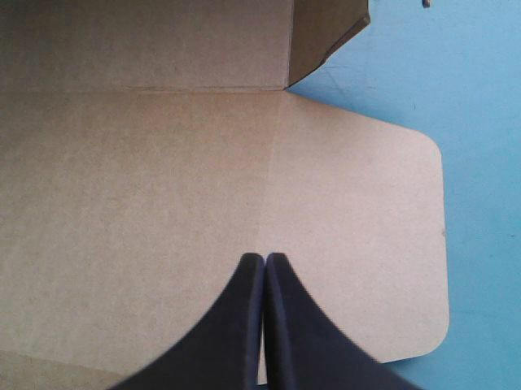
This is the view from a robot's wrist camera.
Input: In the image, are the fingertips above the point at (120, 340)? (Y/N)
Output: Y
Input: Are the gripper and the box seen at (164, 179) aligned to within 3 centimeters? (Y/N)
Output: N
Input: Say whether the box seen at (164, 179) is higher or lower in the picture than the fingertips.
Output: higher
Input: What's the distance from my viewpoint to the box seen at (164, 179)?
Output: 27 centimeters
